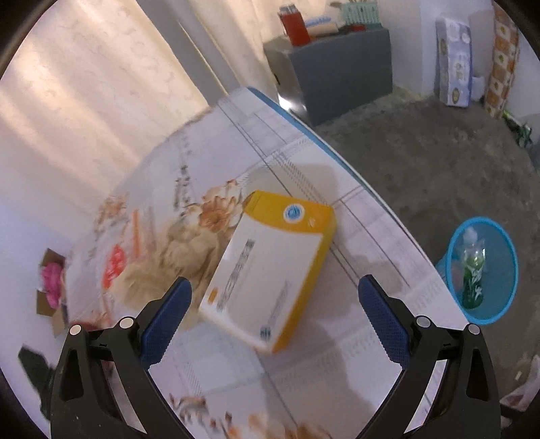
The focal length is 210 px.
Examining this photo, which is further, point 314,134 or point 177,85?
point 177,85

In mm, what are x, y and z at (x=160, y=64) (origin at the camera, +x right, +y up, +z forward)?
(-479, 655, 577)

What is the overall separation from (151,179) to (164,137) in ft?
2.201

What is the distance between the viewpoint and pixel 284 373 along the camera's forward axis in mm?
128

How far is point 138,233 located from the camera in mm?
261

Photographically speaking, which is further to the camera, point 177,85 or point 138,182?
point 177,85

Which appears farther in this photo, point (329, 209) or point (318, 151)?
point (318, 151)

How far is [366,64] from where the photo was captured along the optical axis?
0.657m

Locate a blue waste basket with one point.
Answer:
[486, 267]

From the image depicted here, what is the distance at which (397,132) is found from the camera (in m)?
0.705

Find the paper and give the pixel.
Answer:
[182,243]

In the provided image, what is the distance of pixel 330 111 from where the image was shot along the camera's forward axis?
82.6 centimetres

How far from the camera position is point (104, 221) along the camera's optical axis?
0.332 m

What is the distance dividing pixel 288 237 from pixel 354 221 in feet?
0.208

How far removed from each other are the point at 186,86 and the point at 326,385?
1.027 m

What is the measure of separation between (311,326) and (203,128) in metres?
0.324

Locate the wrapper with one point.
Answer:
(113, 267)

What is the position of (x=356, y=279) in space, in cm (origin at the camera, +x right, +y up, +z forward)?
(6.0, -4.2, 14.5)

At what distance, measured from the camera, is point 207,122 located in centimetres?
31.5

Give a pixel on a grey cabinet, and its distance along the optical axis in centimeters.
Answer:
(338,71), 67.0 centimeters

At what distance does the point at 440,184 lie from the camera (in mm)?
554
